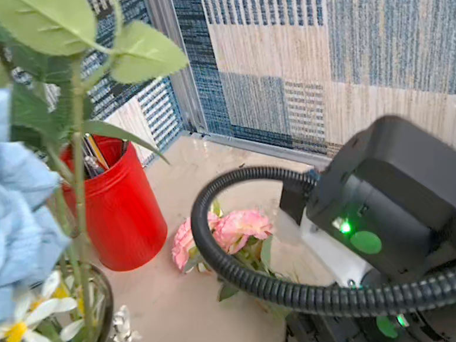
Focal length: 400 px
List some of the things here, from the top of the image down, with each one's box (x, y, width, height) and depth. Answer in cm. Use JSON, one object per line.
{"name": "red cup", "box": [62, 136, 105, 135], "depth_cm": 50.4}
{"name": "pink artificial flower", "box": [214, 210, 58, 44], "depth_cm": 46.6}
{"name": "pink artificial flower", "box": [172, 211, 47, 61], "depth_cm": 49.0}
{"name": "white yellow flower", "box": [42, 269, 42, 48], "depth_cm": 19.3}

